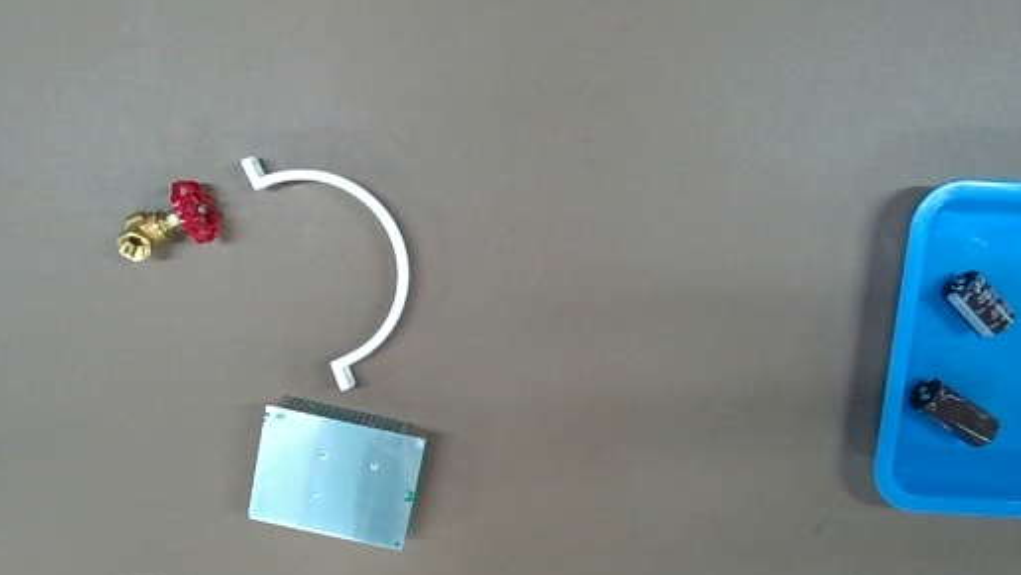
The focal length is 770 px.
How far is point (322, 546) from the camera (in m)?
0.668
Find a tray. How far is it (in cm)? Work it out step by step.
Pixel: (1002, 229)
Edge pixels: (971, 515), (984, 184)
Size in the image = sqrt((984 - 971)^2 + (515 - 184)^2) = 331 px
Actual size: about 26.1 cm
Depth = focal length * actual size / size in the image = 770 * 26.1 / 331 = 60.7 cm
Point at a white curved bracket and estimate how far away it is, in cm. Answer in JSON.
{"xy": [341, 367], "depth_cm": 62.3}
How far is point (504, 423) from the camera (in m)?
0.644
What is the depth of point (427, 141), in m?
0.606
